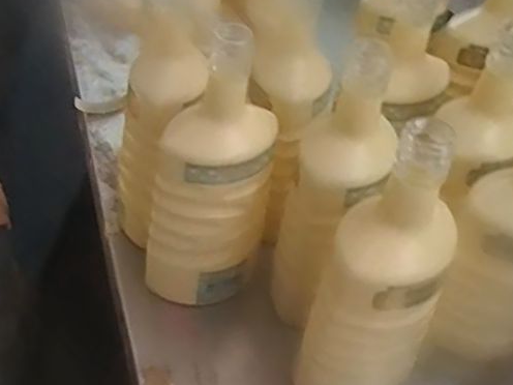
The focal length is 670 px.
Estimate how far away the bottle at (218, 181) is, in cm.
53.8
